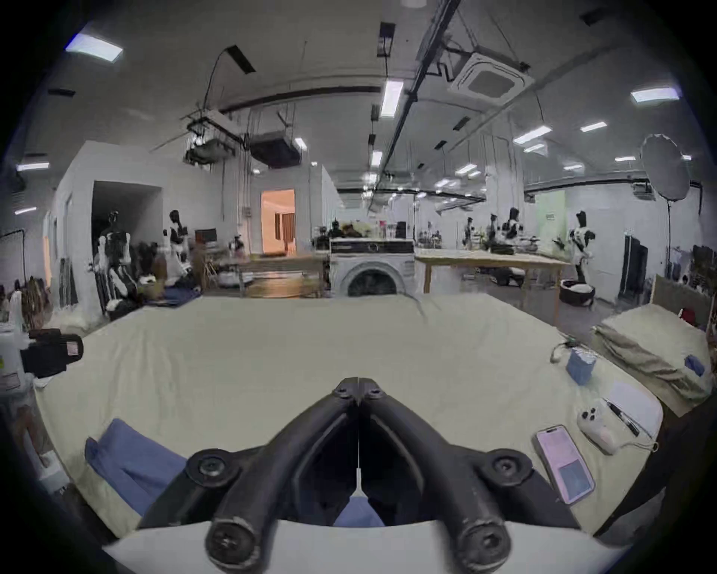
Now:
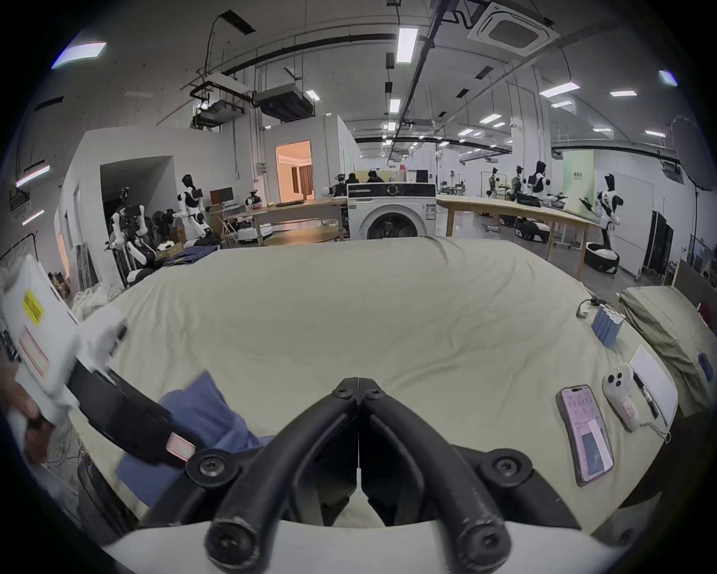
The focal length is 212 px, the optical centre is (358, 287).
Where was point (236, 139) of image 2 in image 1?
[225, 180]
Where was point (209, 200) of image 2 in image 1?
[193, 240]
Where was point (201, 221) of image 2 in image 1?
[183, 260]
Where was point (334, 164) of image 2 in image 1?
[316, 213]
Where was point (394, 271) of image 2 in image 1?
[377, 330]
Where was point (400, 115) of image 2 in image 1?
[381, 167]
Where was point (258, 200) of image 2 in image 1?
[241, 245]
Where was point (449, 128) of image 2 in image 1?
[426, 179]
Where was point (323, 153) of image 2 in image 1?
[306, 202]
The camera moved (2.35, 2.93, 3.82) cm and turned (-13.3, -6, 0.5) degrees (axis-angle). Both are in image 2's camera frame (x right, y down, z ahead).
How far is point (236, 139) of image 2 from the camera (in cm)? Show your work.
In image 1: (225, 180)
Lens distortion: too large to triangulate
Depth by eye ≈ 442.3 cm
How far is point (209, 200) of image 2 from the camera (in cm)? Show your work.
In image 1: (193, 240)
Lens distortion: too large to triangulate
Depth by eye ≈ 422.0 cm
